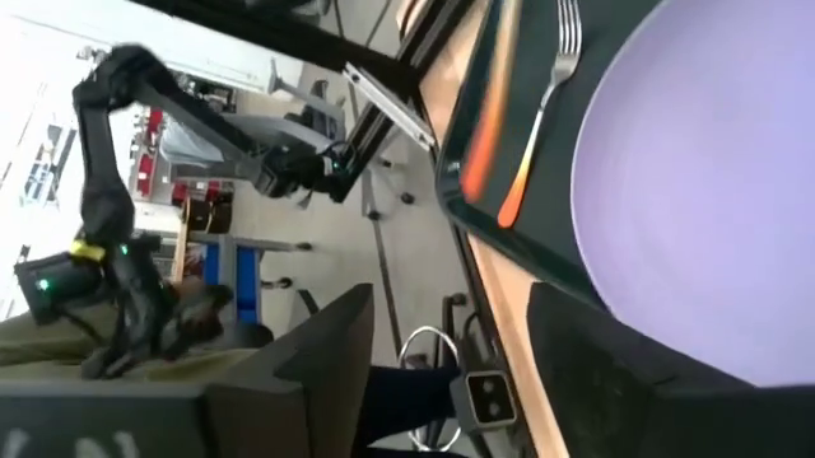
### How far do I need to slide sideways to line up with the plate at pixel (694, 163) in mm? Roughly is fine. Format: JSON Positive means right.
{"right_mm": 172}

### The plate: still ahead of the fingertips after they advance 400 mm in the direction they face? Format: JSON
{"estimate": false}

